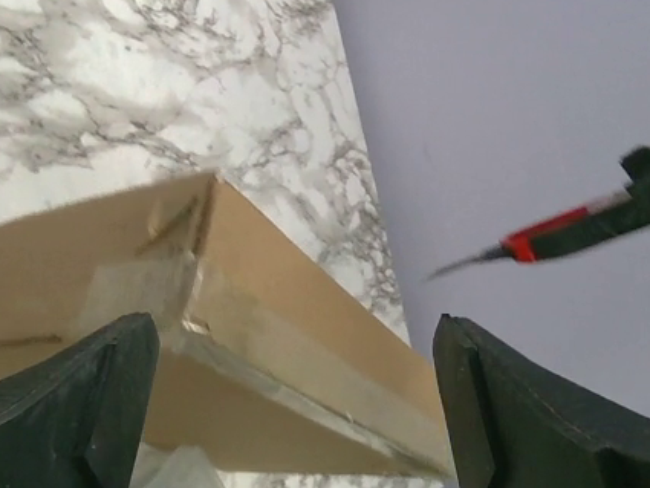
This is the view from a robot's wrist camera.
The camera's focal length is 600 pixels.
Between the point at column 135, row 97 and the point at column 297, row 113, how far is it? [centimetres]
about 24.9 cm
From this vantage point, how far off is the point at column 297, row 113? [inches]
about 26.4 in
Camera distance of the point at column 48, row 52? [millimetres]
about 387 mm
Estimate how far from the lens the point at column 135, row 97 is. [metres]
about 0.450 m
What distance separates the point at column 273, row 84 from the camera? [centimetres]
about 63.3 cm
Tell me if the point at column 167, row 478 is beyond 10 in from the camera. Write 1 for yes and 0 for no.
1
